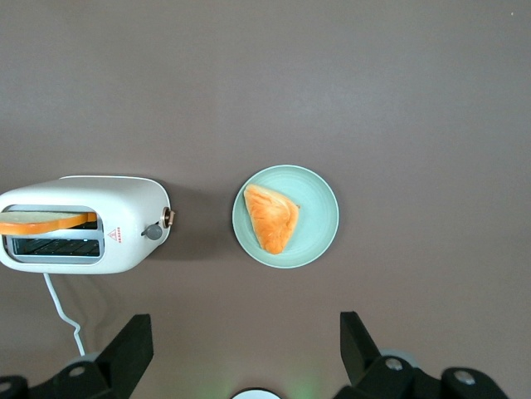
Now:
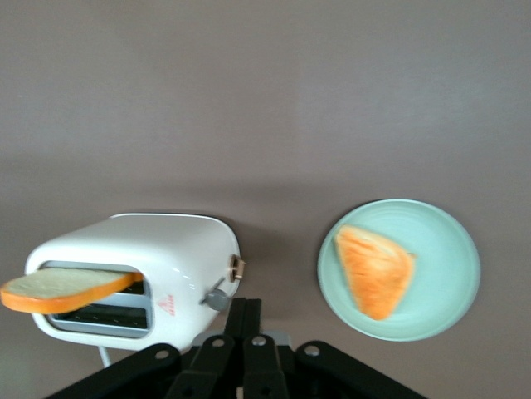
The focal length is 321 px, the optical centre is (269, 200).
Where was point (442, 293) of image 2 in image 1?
[317, 233]
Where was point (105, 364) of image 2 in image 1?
[54, 301]
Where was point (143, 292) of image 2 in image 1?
[96, 227]
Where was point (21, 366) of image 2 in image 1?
out of view
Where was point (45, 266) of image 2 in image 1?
[8, 210]
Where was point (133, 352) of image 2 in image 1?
[77, 295]
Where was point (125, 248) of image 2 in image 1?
[81, 194]
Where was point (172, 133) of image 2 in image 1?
[114, 109]
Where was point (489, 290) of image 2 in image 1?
[348, 230]
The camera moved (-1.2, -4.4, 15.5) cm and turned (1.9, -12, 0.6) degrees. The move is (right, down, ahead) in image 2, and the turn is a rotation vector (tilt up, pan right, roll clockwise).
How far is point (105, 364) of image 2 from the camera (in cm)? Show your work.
In image 1: (54, 301)
Lens distortion: small
Corrected for the turn = (54, 301) rotated by (-1.9, 12, -0.6) degrees = (140, 303)
Parallax in y = 303 - 364 = -61 px
Pixels from centre = 303 - 200 = 103 px
Depth = (focal length × move down - pixels from centre × move ahead) / parallax = (321 × (-4.4) - 103 × 15.5) / (-61) = (-1412.4 - 1596.5) / (-61) = -3008.9 / (-61) = 49.3 cm
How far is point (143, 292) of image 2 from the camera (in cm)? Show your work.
In image 1: (96, 227)
Lens distortion: small
Corrected for the turn = (96, 227) rotated by (-1.9, 12, -0.6) degrees = (175, 236)
Parallax in y = 236 - 292 = -56 px
Pixels from centre = 236 - 200 = 36 px
Depth = (focal length × move down - pixels from centre × move ahead) / parallax = (321 × (-4.4) - 36 × 15.5) / (-56) = (-1412.4 - 558) / (-56) = -1970.4 / (-56) = 35.2 cm
